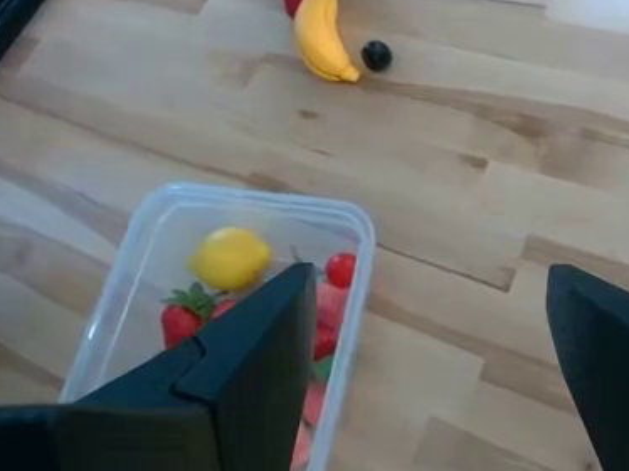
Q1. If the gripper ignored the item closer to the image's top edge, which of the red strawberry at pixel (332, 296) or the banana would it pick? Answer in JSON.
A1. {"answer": "the red strawberry"}

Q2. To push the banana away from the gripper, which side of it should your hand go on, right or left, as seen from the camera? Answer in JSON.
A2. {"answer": "right"}

